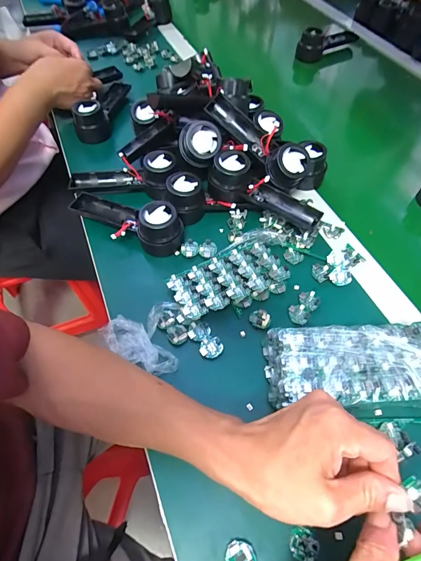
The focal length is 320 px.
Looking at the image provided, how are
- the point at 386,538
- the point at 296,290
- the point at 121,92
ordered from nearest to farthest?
the point at 386,538 → the point at 296,290 → the point at 121,92

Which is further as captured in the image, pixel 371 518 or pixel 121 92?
pixel 121 92

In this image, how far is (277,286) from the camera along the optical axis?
396mm

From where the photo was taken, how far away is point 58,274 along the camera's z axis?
2.369 feet

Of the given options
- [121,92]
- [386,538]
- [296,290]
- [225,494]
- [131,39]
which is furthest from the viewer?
[131,39]

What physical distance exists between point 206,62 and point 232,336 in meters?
0.447

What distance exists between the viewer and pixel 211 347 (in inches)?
13.98

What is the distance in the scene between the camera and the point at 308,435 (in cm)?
22.2

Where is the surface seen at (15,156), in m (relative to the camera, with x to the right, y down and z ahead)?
(-0.297, -0.188, 0.492)

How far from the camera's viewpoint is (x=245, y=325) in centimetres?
37.3

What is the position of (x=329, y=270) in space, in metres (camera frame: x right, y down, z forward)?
(0.149, -0.013, 0.405)

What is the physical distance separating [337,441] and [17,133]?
1.842 ft

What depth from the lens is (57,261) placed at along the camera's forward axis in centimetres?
69.0

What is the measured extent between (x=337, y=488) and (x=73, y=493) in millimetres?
373

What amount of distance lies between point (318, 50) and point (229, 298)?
0.654m

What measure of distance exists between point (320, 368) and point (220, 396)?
10.3cm

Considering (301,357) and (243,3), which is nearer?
(301,357)

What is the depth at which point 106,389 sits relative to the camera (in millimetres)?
278

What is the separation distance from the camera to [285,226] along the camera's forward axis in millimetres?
449

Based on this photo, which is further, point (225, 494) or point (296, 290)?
point (296, 290)

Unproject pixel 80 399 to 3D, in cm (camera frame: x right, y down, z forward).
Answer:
(-11.1, 10.1, 27.6)

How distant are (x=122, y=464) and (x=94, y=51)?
930 millimetres

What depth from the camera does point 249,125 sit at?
1.460 feet
